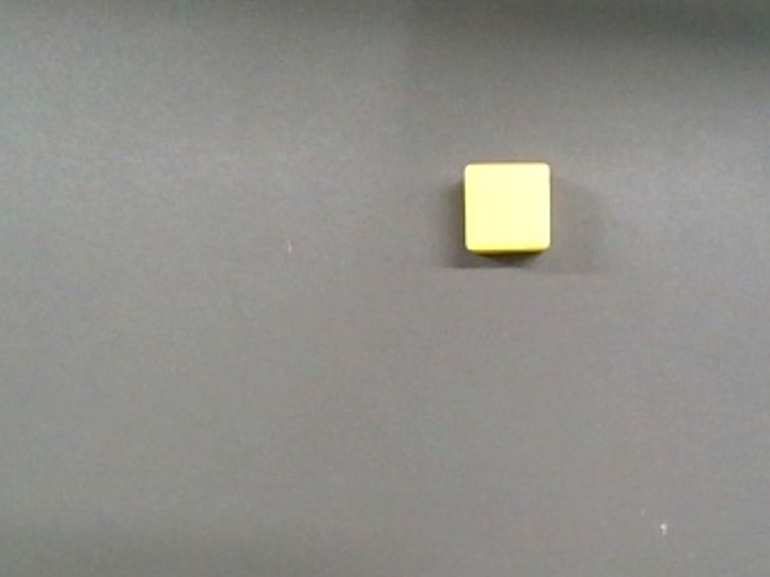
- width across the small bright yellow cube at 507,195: 4.9cm
